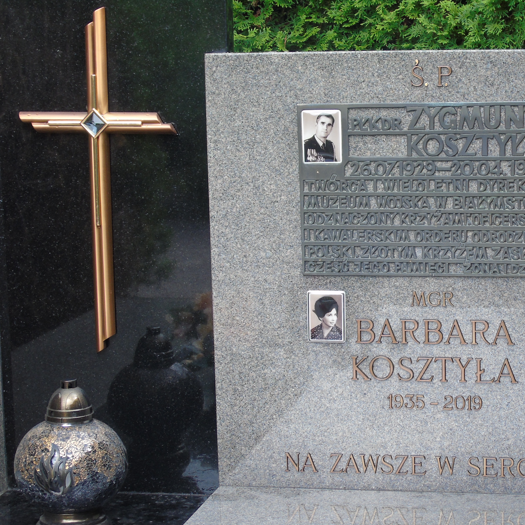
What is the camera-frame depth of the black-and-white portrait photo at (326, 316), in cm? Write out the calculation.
Opposite edges: (326, 291), (326, 342)
Physical size across the view ≈ 10.7 cm
Apparent size = 342 - 291 = 51 px
Focal length ≈ 1600 px
Depth = focal length × physical size / apparent size = 1600 × 10.7 / 51 = 335.7 cm
